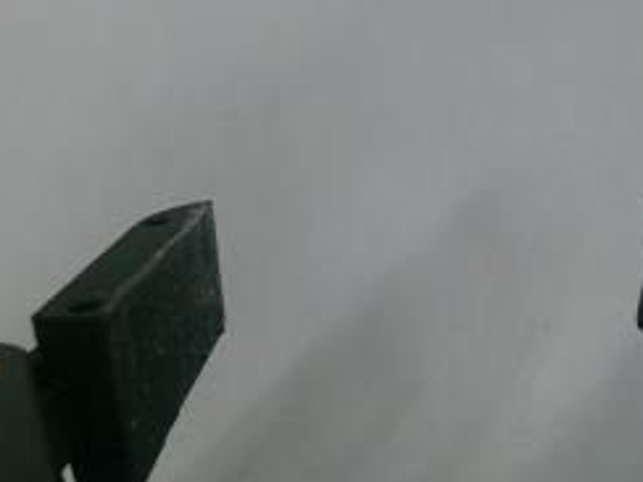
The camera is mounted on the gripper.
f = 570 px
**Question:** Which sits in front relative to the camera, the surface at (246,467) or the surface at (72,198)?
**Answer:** the surface at (246,467)

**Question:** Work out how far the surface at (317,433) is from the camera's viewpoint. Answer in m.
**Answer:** 0.140 m

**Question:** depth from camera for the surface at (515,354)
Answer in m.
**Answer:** 0.143 m

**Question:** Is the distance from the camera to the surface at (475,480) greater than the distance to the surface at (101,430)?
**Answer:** yes

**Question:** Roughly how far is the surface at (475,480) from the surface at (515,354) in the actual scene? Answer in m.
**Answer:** 0.033 m

